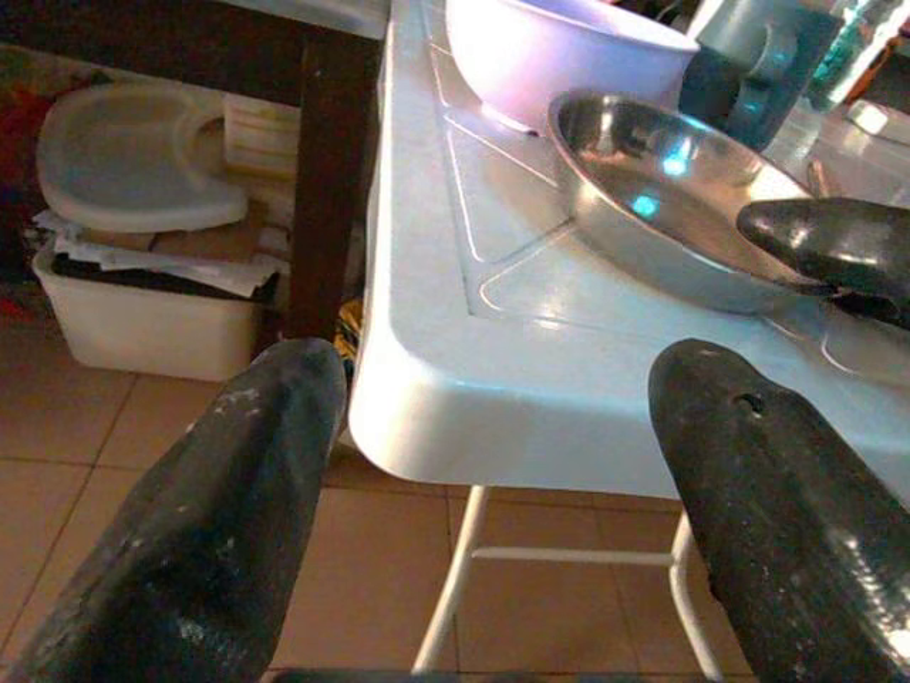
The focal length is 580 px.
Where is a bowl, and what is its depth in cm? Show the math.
Location: (522, 53)
Edge pixels: (458, 66), (686, 66)
Apparent size = 686 - 458 = 228 px
True size ≈ 11.9 cm
Depth = focal length * true size / apparent size = 580 * 11.9 / 228 = 30.3 cm
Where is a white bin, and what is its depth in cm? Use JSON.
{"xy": [118, 327], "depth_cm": 87.7}
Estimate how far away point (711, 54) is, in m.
0.338
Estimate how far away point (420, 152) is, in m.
0.271
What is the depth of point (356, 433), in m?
0.193
